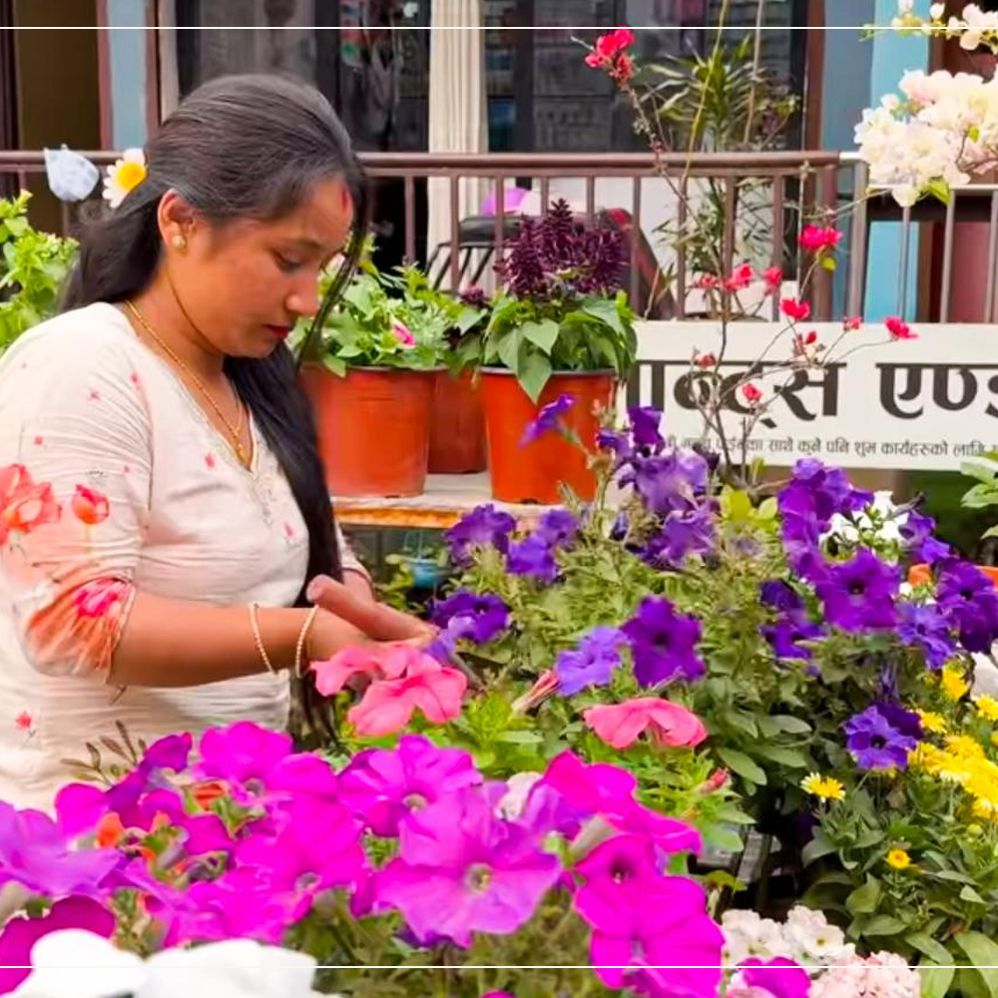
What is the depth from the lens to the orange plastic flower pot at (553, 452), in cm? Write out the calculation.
Opposite edges: (479, 389), (615, 389)
True span parallel to the image plane ≈ 20.5 cm
Span in pixels = 615 − 479 = 136 px
Focal length ≈ 1440 px
Depth = focal length × true span ÷ span in pixels = 1440 × 20.5 ÷ 136 = 217.1 cm
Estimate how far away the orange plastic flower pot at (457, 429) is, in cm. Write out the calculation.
Opposite edges: (449, 371), (449, 474)
True span parallel to the image plane ≈ 16.9 cm
Span in pixels = 474 − 371 = 103 px
Depth = focal length × true span ÷ span in pixels = 1440 × 16.9 ÷ 103 = 236.3 cm
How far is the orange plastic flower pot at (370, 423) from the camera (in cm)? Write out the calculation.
Opposite edges: (304, 378), (437, 378)
True span parallel to the image plane ≈ 20.5 cm
Span in pixels = 437 − 304 = 133 px
Depth = focal length × true span ÷ span in pixels = 1440 × 20.5 ÷ 133 = 222.0 cm
